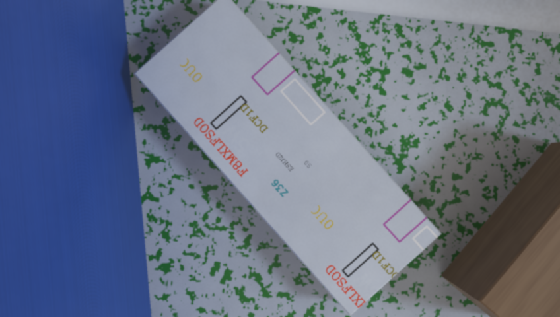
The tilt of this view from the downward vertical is 1 deg.
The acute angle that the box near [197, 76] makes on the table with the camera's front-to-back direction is 40 deg.
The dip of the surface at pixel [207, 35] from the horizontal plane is 0 deg.
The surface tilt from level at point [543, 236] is 0 deg.
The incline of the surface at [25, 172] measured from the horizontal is 90 deg.
